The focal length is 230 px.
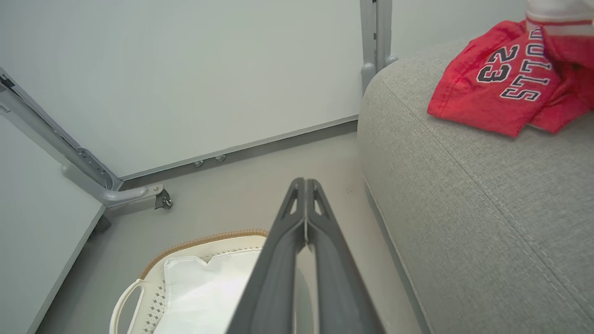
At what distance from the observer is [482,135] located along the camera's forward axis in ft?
0.714

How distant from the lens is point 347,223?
55.9cm

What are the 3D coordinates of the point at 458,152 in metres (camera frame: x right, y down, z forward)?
(0.162, -0.013, 0.227)

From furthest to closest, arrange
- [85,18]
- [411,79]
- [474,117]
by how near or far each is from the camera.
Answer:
[85,18] → [411,79] → [474,117]

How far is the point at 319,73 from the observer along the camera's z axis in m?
0.652

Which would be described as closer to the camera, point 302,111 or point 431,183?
point 431,183

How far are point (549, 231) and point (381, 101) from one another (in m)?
0.260

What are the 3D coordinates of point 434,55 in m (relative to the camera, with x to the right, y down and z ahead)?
(0.209, -0.167, 0.341)

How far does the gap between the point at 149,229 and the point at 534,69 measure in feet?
2.958

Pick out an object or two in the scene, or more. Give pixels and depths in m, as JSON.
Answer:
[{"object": "seat", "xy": [487, 208], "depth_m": 0.189}, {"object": "jersey", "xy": [487, 88], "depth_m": 0.205}]

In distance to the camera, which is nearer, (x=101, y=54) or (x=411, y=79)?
(x=411, y=79)

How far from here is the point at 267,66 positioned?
2.047 feet

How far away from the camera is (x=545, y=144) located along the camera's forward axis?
0.183 meters

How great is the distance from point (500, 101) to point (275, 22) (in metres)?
0.522

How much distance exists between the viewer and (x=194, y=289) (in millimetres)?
468

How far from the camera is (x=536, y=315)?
0.477 feet

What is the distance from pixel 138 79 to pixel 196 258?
504 mm

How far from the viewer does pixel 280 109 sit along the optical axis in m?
0.715
